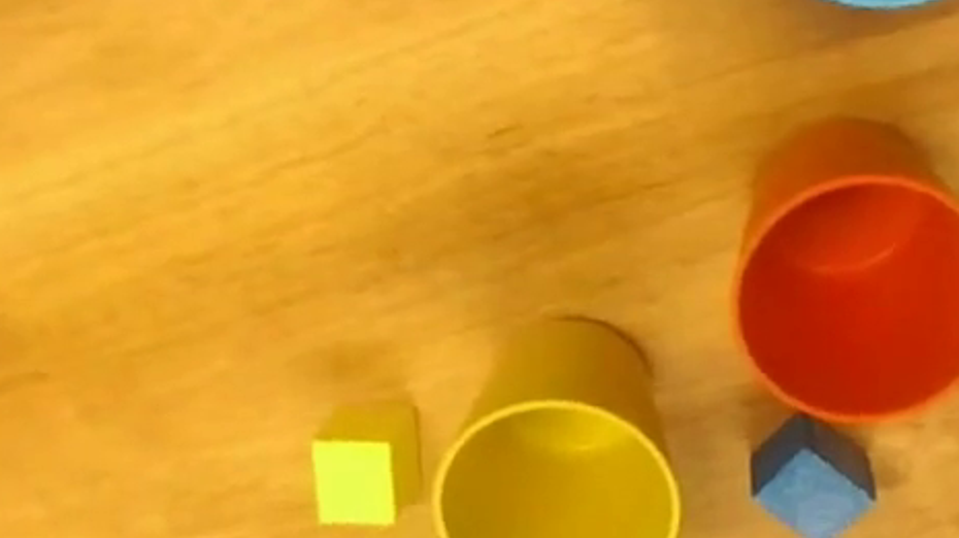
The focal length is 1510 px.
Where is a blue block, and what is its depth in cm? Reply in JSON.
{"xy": [805, 471], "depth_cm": 52.3}
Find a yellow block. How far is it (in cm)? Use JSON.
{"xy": [366, 446], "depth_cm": 52.8}
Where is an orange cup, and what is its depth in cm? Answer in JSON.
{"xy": [869, 275], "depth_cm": 50.3}
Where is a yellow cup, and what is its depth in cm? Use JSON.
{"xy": [557, 497], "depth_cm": 53.1}
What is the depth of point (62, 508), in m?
0.59
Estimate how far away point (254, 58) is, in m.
0.49
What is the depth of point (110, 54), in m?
0.50
